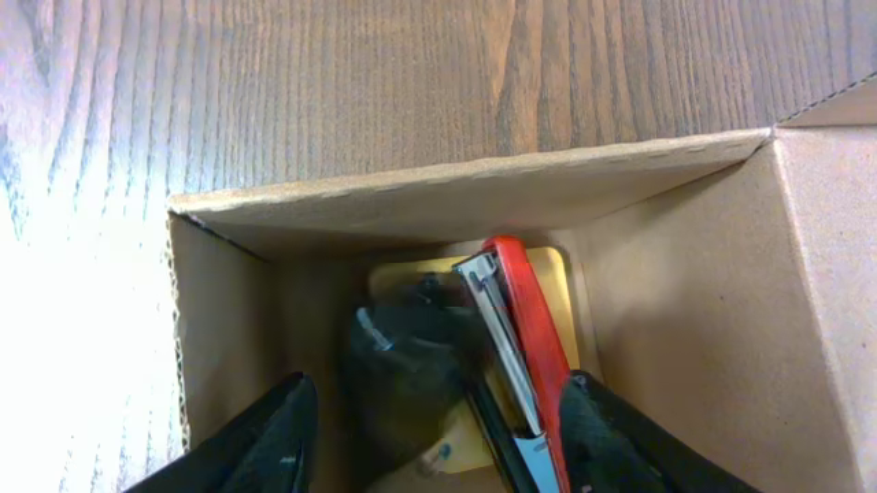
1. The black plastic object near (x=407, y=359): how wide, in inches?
2.2
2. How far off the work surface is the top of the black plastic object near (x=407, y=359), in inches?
1.2
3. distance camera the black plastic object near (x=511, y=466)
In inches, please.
6.1
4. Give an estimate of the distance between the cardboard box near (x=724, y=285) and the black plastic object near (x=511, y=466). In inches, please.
3.6
